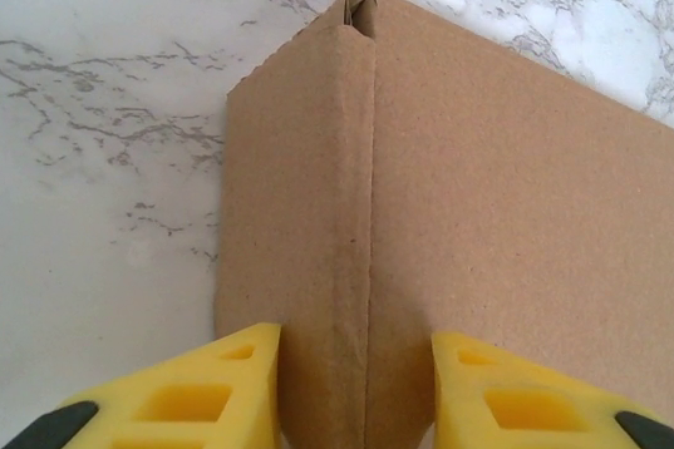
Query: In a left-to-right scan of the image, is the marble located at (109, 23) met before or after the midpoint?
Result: before
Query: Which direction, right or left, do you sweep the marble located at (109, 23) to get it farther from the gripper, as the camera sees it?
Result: left
